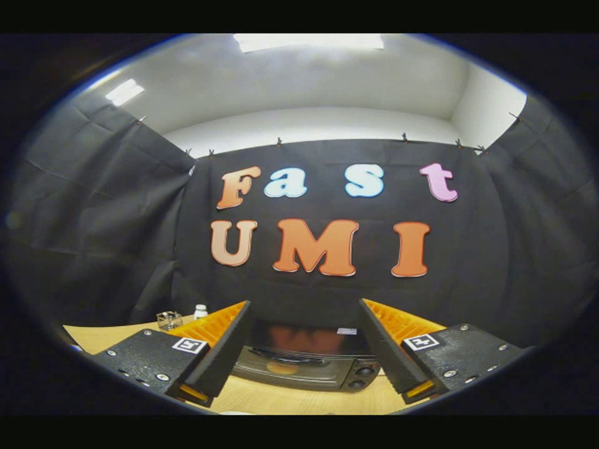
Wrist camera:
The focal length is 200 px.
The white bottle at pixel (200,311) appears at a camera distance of 0.645 m.
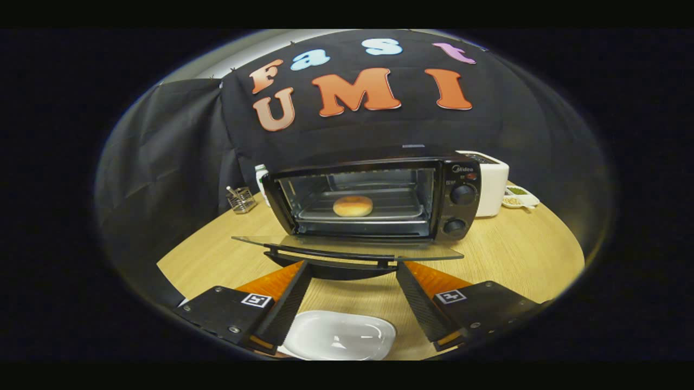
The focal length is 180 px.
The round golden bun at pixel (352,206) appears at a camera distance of 0.316 m.
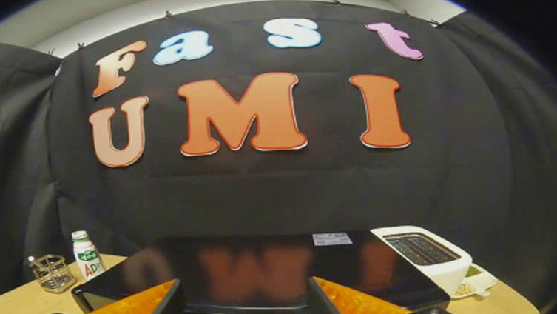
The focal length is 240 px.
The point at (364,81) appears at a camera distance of 0.805 m.
